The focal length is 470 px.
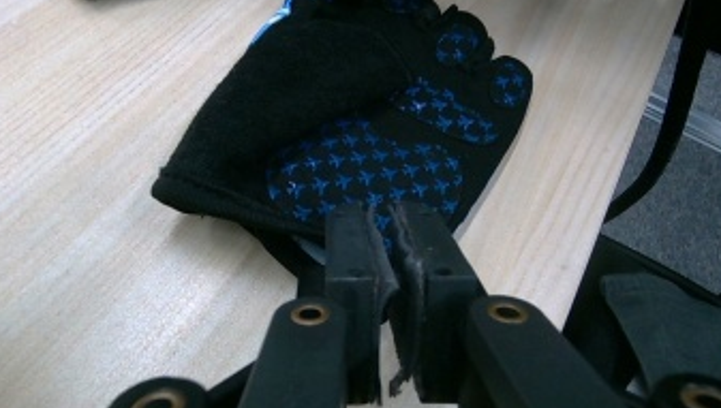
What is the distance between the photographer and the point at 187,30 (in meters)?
0.155

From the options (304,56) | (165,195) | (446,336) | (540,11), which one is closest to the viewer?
(446,336)

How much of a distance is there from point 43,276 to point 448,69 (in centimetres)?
12.8

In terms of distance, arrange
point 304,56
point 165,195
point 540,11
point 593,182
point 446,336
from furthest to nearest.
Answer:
point 540,11 → point 593,182 → point 304,56 → point 165,195 → point 446,336

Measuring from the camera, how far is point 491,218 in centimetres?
13.9

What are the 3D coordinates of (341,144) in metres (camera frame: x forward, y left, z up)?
(0.120, 0.005, 0.015)

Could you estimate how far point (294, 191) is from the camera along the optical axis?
10.8 cm

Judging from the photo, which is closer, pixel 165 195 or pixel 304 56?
pixel 165 195

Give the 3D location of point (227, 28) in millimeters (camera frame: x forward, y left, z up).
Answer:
(158, 46, 60)

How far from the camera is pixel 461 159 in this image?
12.8 centimetres

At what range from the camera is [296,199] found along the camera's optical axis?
10.7 centimetres

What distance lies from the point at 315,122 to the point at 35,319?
0.081m

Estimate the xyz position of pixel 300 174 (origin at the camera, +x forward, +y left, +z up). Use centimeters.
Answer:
(11.1, 1.4, 0.7)

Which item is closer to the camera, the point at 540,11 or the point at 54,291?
the point at 54,291

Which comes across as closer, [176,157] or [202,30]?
[176,157]

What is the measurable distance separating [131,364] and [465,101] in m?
0.115

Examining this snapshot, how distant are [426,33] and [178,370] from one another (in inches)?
4.97

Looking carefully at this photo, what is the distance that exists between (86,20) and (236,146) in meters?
0.091

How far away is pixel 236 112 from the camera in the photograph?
0.109 metres

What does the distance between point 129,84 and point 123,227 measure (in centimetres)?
4.9

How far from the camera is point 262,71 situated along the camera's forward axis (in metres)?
0.118

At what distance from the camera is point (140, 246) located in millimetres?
117

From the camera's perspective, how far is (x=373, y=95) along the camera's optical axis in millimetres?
129
